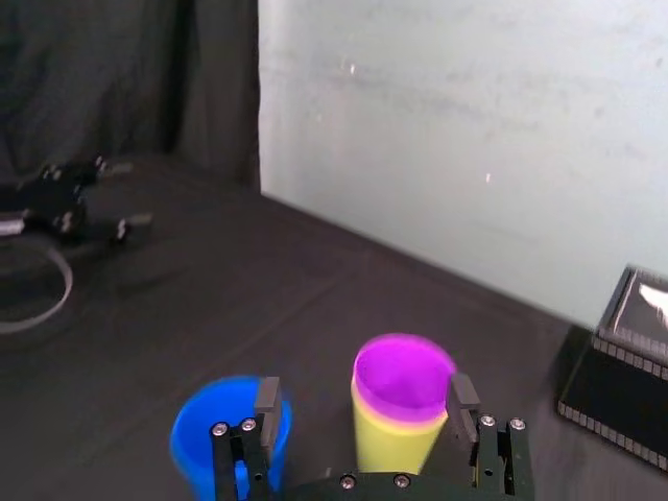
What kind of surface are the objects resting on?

A black cloth-like surface

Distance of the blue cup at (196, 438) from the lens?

25 cm

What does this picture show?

A black gripper is held near a blue cup and a purple cup stacked in a yellow one, with a dark box to the right and another robotic gripper to the left.

